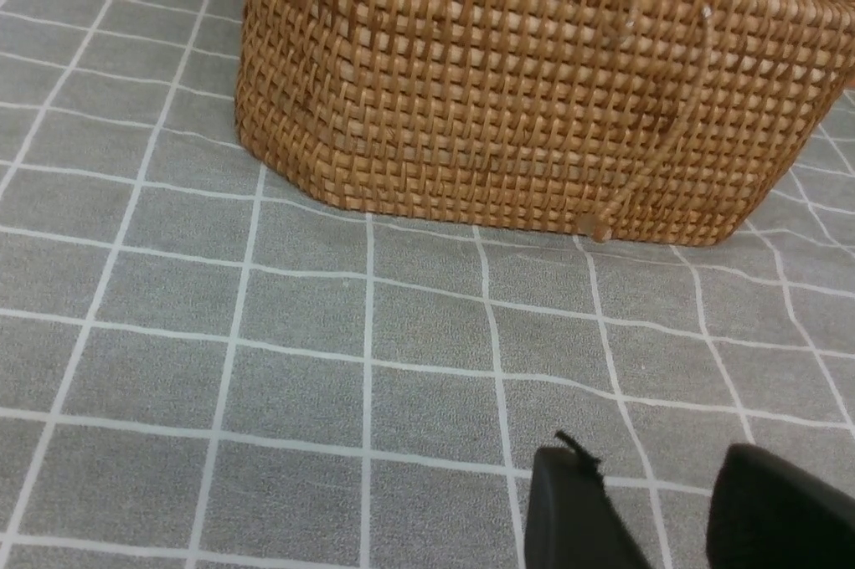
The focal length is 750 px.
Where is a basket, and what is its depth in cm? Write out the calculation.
Position in the image: (605, 120)
Endpoints: (236, 123), (817, 123)
Size in the image = 817 - 236 = 581 px
True size ~ 24.9 cm
Distance = focal length * true size / size in the image = 750 * 24.9 / 581 = 32.1 cm
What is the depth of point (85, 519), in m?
0.21
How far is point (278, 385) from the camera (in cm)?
25.9
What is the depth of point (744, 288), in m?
0.35
